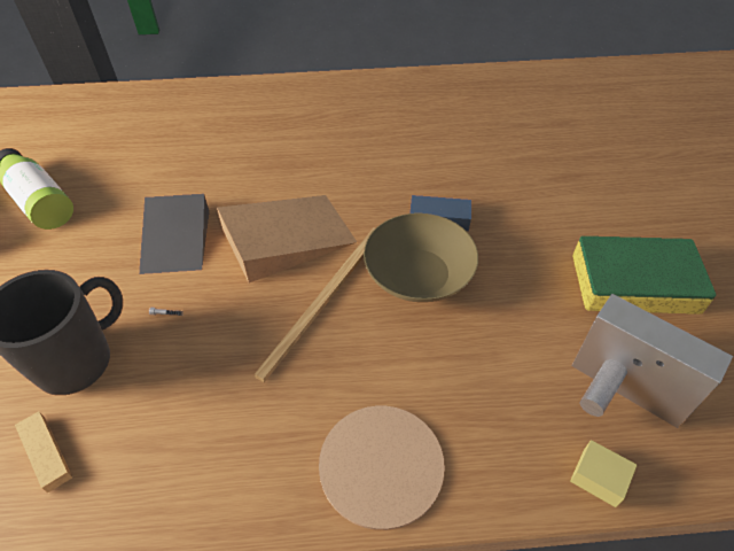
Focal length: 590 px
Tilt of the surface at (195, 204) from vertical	73 degrees
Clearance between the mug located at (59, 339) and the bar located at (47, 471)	0.020 m
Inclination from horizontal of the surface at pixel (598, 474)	0 degrees
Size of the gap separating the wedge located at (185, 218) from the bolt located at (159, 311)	0.048 m
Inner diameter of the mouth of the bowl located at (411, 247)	0.111 m
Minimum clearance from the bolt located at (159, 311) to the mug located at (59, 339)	0.028 m
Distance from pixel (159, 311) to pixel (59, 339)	0.116 m
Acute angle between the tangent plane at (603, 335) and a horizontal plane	90 degrees
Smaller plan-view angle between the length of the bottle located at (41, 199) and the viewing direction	42 degrees
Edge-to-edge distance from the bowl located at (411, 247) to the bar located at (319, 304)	0.019 m
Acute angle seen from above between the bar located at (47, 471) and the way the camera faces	37 degrees
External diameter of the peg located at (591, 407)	0.020 m
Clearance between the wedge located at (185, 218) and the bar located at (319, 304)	0.126 m
